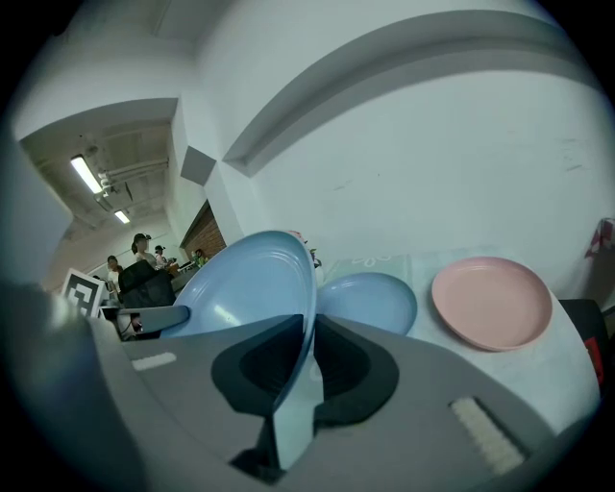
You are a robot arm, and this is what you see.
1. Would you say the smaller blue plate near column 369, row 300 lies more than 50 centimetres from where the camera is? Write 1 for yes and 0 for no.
0
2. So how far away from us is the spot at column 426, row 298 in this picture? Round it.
Estimated at 26 centimetres.
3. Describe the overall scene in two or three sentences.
A gripper holds a plate up on its edge, while other plates rest on a pale surface beside a white wall. On the left, an opening shows a larger room with ceiling lights and a few people in the background.
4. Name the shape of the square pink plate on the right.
It's round, not square.
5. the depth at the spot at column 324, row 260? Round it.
The spot at column 324, row 260 sits about 80 centimetres away.
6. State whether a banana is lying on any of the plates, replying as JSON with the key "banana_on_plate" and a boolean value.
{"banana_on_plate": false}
